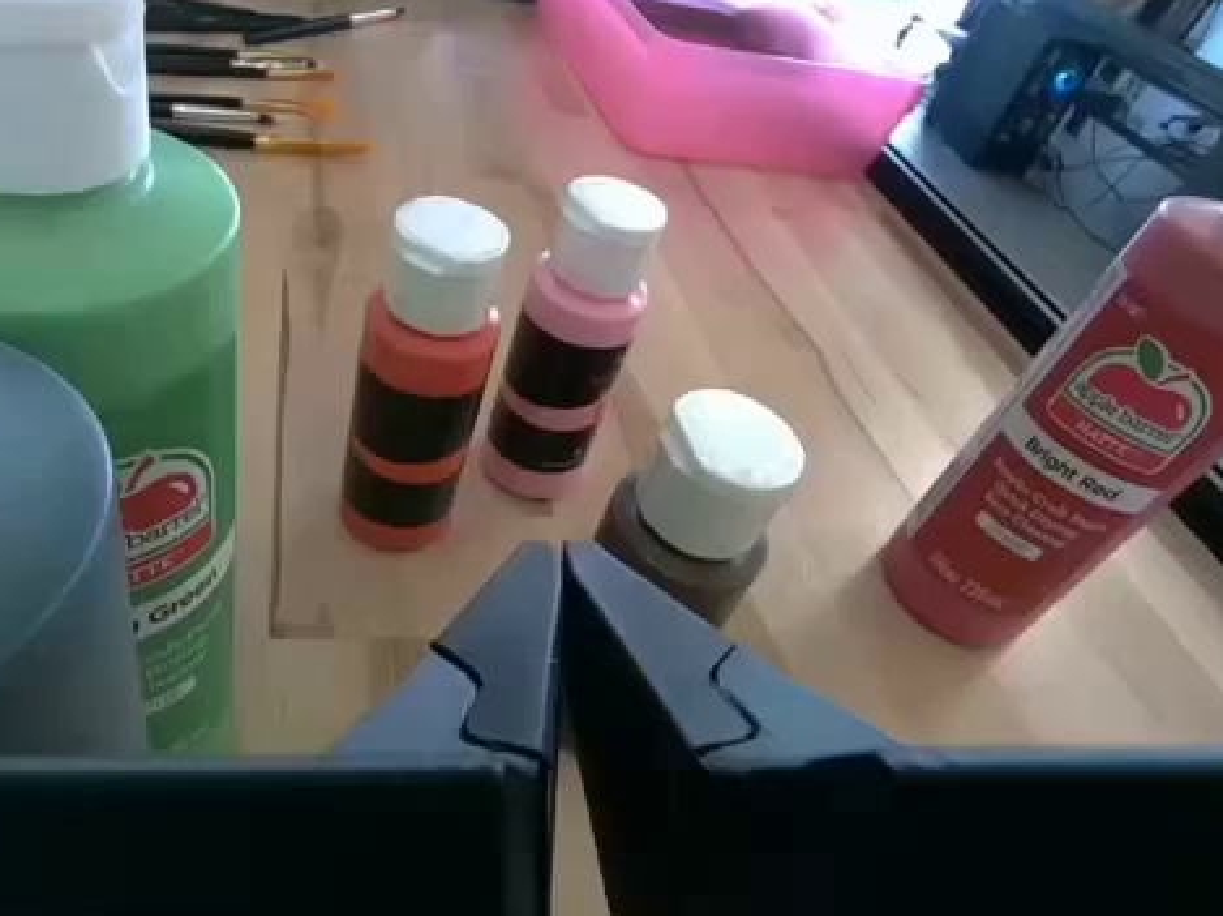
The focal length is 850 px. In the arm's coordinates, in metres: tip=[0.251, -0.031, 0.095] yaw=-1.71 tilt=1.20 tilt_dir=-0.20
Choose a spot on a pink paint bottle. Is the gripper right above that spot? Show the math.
Pink paint bottle: pixel (585, 301)
Spot straight below the gripper: (457, 899)
Offset right in the image ≈ 0.019 m
Offset up in the image ≈ 0.124 m
Image right, in the arm's axes = (cos(yaw), sin(yaw)) = (cos(-1.71), sin(-1.71)) = (-0.139, -0.990)
Image up, in the arm's axes = (-sin(yaw), cos(yaw)) = (0.990, -0.139)
Move = offset right × image right + offset up × image up = 0.019 × (-0.139, -0.990) + 0.124 × (0.990, -0.139) = (0.120, -0.036) m
Goal = tip + move = (0.251, -0.031) + (0.120, -0.036) = (0.371, -0.067) m
Distance to move = √(0.120² + (-0.036)²) = 0.125 m
Lined up (within 0.02 m)? 0.125 ≥ 0.02, so no
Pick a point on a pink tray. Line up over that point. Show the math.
Pink tray: pixel (700, 103)
Spot straight below the gripper: (457, 899)
Offset right in the image ≈ 0.113 m
Offset up in the image ≈ 0.399 m
Image right, in the arm's axes = (cos(yaw), sin(yaw)) = (cos(-1.71), sin(-1.71)) = (-0.139, -0.990)
Image up, in the arm's axes = (-sin(yaw), cos(yaw)) = (0.990, -0.139)
Move = offset right × image right + offset up × image up = 0.113 × (-0.139, -0.990) + 0.399 × (0.990, -0.139) = (0.379, -0.167) m
Goal = tip + move = (0.251, -0.031) + (0.379, -0.167) = (0.630, -0.198) m
Distance to move = √(0.379² + (-0.167)²) = 0.414 m
Lined up before the move (within 0.02 m)? 0.414 ≥ 0.02, so no
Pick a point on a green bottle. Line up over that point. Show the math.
Green bottle: pixel (74, 225)
Spot straight below the gripper: (457, 899)
Offset right in the image ≈ -0.065 m
Offset up in the image ≈ 0.019 m
Image right, in the arm's axes = (cos(yaw), sin(yaw)) = (cos(-1.71), sin(-1.71)) = (-0.139, -0.990)
Image up, in the arm's axes = (-sin(yaw), cos(yaw)) = (0.990, -0.139)
Move = offset right × image right + offset up × image up = -0.065 × (-0.139, -0.990) + 0.019 × (0.990, -0.139) = (0.028, 0.062) m
Goal = tip + move = (0.251, -0.031) + (0.028, 0.062) = (0.279, 0.031) m
Distance to move = √(0.028² + 0.062²) = 0.068 m
Lined up before the move (within 0.02 m)? 0.068 ≥ 0.02, so no
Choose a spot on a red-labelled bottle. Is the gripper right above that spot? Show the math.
Red-labelled bottle: pixel (1198, 337)
Spot straight below the gripper: (457, 899)
Offset right in the image ≈ 0.152 m
Offset up in the image ≈ 0.091 m
Image right, in the arm's axes = (cos(yaw), sin(yaw)) = (cos(-1.71), sin(-1.71)) = (-0.139, -0.990)
Image up, in the arm's axes = (-sin(yaw), cos(yaw)) = (0.990, -0.139)
Move = offset right × image right + offset up × image up = 0.152 × (-0.139, -0.990) + 0.091 × (0.990, -0.139) = (0.069, -0.163) m
Goal = tip + move = (0.251, -0.031) + (0.069, -0.163) = (0.320, -0.194) m
Distance to move = √(0.069² + (-0.163)²) = 0.177 m
Lined up (within 0.02 m)? 0.177 ≥ 0.02, so no
